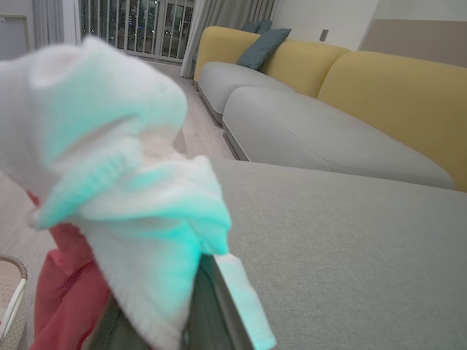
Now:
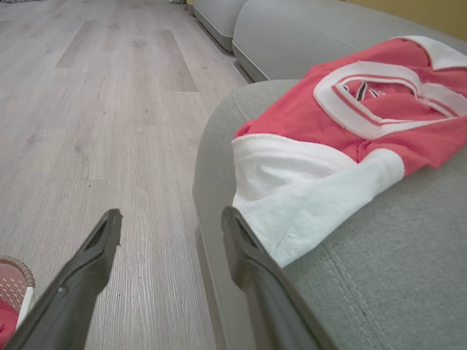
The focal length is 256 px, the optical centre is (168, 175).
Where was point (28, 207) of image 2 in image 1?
[28, 229]
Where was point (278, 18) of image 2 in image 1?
[254, 106]
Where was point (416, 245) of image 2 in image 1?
[244, 255]
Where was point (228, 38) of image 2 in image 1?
[220, 114]
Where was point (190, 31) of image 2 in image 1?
[191, 103]
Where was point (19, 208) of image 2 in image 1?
[21, 229]
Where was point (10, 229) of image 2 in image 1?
[11, 244]
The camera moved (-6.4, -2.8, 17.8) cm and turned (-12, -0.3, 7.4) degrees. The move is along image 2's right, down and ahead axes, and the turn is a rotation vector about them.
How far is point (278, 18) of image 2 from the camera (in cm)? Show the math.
Match in image 1: (254, 106)
Lens distortion: small
Corrected for the turn = (254, 106) rotated by (12, 0.3, -7.4) degrees = (249, 32)
Shift in x = 249 - 278 = -29 px
Pixels from centre = 249 - 168 = 81 px
Depth = (focal length * move right - pixels from centre * move ahead) / shift = (256 * (-6.4) - 81 * 17.8) / (-29) = (-1638.4 - 1441.8) / (-29) = -3080.2 / (-29) = 106.2 cm
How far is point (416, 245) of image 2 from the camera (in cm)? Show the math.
Match in image 1: (244, 255)
Lens distortion: too large to triangulate
Depth by eye ≈ 17.5 cm
